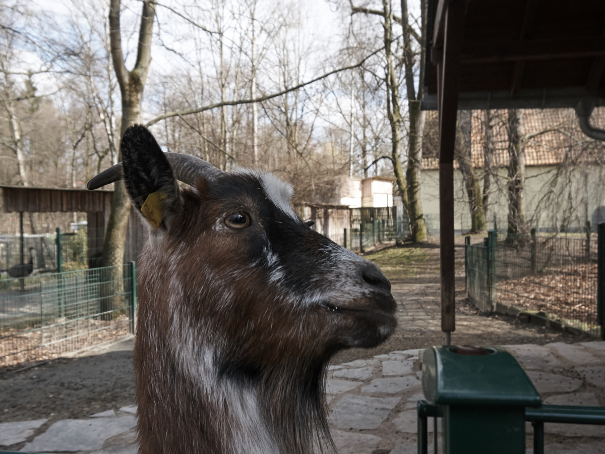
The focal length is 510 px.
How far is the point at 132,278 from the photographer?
8.87m

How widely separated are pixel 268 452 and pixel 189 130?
18.8 m

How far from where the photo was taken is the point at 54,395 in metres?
5.41

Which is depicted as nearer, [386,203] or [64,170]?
[386,203]

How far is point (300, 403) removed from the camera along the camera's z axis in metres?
1.72

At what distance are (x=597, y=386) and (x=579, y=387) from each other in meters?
0.18

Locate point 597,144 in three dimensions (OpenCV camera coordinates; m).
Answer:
(5.69, -1.59, 9.87)

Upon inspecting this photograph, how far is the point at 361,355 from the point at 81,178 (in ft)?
108

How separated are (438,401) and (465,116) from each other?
15929mm

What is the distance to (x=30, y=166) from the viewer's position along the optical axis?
31.6m

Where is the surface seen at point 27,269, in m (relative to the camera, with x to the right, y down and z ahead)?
(-9.18, 1.43, 16.82)

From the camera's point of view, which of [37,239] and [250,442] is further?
[37,239]

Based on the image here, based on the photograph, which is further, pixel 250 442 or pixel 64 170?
pixel 64 170

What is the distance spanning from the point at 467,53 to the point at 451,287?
8.05ft

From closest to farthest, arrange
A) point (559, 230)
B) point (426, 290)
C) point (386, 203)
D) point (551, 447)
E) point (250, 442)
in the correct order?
point (250, 442), point (551, 447), point (559, 230), point (426, 290), point (386, 203)

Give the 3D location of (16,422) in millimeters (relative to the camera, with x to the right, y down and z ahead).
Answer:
(-2595, 1772, 4536)

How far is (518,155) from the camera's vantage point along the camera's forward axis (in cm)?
1382

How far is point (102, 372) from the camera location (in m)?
6.26

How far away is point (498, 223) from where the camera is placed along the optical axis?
17491 millimetres

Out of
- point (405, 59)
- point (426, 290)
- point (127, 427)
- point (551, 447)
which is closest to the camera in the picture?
point (551, 447)

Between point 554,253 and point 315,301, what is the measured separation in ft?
27.5

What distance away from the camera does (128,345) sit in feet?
25.8

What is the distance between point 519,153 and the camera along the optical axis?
13.8 m
